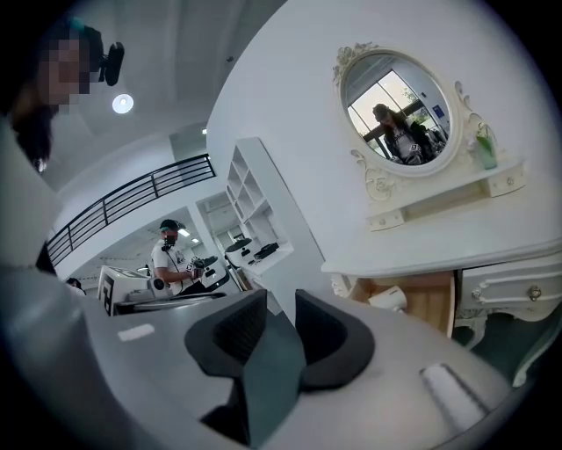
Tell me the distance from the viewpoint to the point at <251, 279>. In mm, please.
I'd estimate 1442 mm.
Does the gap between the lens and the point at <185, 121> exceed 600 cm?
no
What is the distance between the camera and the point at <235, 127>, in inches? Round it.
Its depth is about 57 in.
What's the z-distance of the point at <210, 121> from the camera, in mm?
The camera is 2036 mm from the point at <210, 121>.
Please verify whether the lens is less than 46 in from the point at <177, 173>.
no
